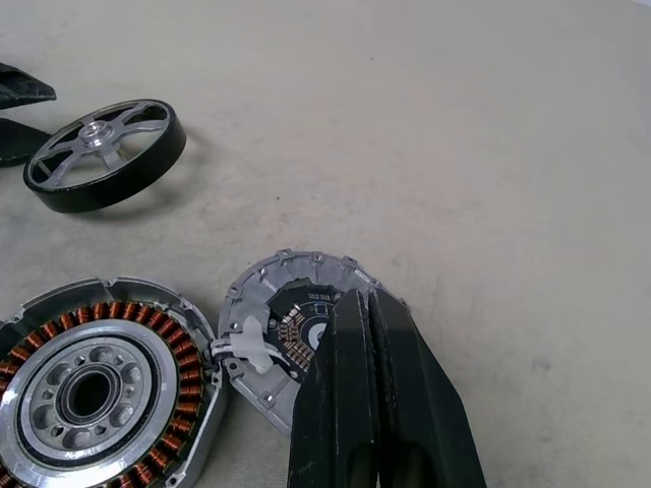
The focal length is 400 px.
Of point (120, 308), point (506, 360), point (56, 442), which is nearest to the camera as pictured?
point (56, 442)

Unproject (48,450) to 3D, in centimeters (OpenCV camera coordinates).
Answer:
(-8.3, 6.3, 12.0)

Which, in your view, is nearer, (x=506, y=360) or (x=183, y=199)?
(x=506, y=360)

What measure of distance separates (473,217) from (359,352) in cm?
18.9

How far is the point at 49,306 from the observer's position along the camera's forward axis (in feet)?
0.499

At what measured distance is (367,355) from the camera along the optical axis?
0.236ft

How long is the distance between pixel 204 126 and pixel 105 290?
14.1 centimetres

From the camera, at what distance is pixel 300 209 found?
226 millimetres

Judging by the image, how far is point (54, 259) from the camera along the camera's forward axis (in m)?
0.190

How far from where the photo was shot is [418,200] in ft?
0.790

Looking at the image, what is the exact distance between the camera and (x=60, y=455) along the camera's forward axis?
0.392ft

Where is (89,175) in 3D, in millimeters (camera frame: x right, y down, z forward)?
(-130, -39, 223)

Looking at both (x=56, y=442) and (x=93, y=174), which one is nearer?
(x=56, y=442)

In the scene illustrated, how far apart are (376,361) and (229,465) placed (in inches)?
4.15

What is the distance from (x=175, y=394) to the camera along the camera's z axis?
0.441 ft

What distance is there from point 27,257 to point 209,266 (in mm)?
86

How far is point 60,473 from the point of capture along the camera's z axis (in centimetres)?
11.8
